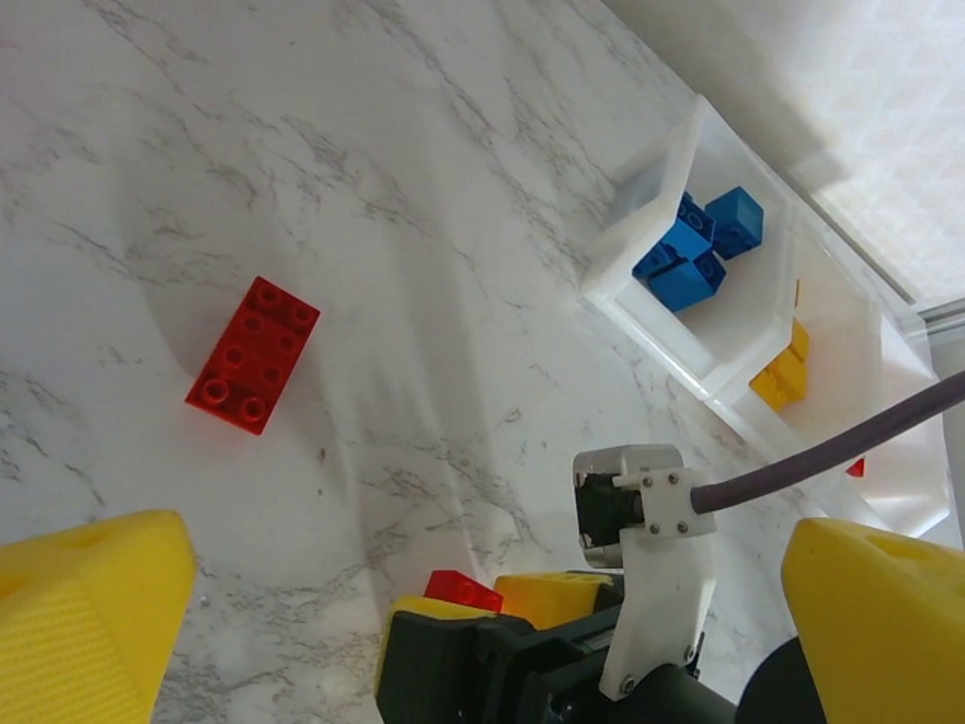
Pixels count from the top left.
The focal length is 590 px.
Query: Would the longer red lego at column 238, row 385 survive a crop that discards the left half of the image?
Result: no
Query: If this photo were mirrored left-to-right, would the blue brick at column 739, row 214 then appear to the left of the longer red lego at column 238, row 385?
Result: yes
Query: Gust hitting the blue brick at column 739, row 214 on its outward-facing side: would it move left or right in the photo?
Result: left
